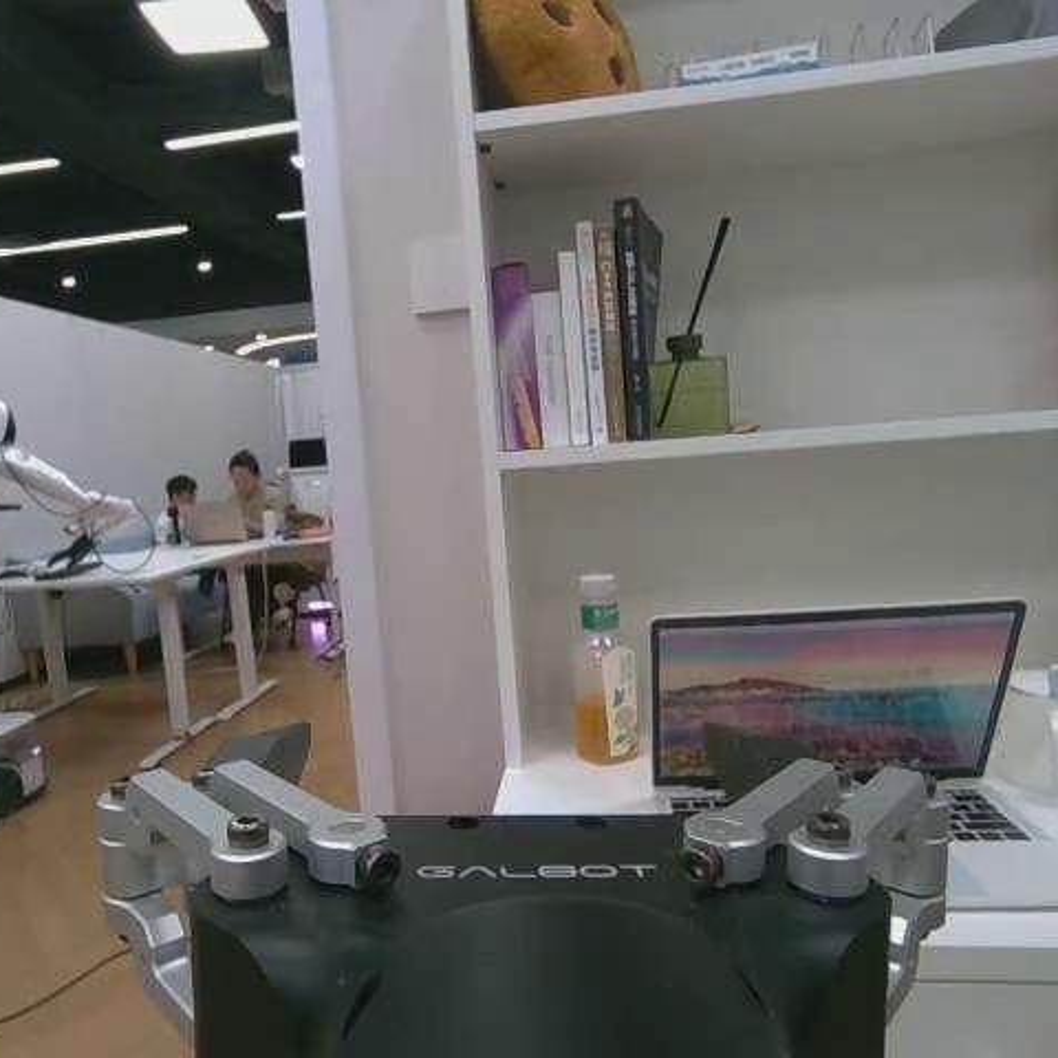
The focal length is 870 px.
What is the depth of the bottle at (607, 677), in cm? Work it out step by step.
True size ≈ 20.3 cm
Edges: (607, 576), (607, 763)
Size in the image = 763 − 576 = 187 px
Distance from the camera = focal length × true size / size in the image = 870 × 20.3 / 187 = 94.4 cm
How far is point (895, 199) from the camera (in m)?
1.05
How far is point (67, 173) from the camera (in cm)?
578.9
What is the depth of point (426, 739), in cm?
123.0
